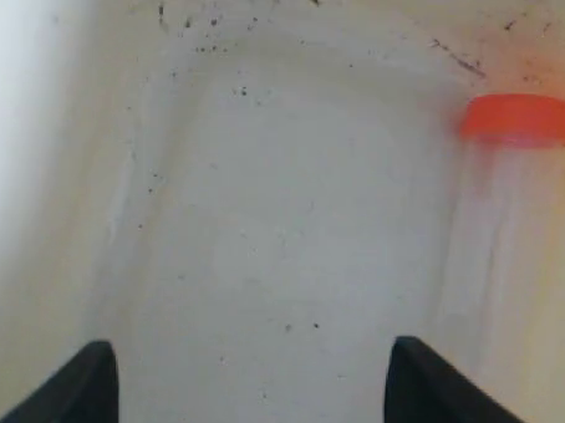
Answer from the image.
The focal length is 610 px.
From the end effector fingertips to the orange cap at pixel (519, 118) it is 14 cm.
